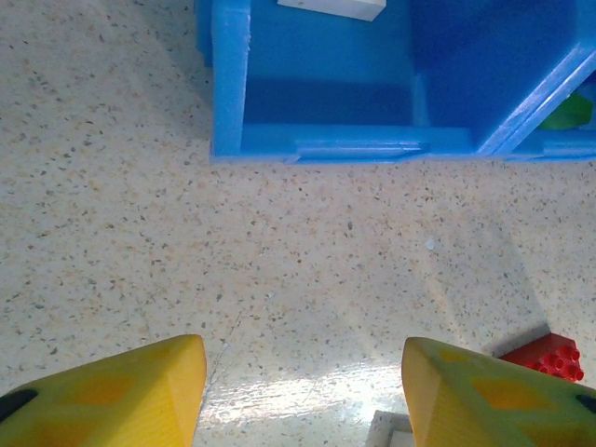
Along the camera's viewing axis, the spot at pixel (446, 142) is 7.6 inches out.
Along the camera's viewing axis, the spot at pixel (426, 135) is 7.5 inches out.
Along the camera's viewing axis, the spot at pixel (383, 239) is 9.8 inches out.
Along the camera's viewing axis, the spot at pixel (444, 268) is 10.3 inches out.
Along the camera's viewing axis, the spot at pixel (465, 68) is 7.9 inches out.
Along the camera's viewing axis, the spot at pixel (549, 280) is 11.4 inches out.
